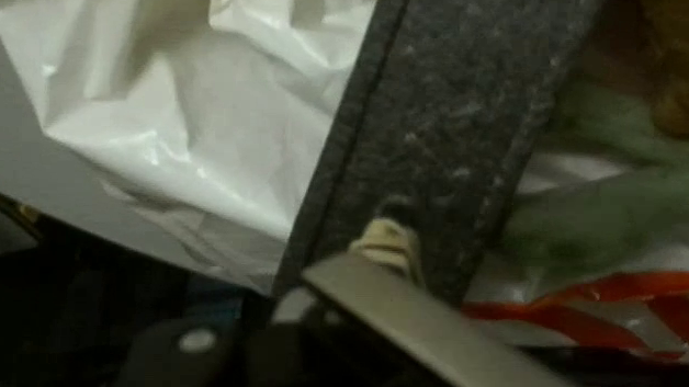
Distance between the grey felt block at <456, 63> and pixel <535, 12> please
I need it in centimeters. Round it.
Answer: 2
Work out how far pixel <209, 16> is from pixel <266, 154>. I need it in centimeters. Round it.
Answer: 4
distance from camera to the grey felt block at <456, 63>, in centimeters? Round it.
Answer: 18
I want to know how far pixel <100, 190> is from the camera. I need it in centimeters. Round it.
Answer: 44
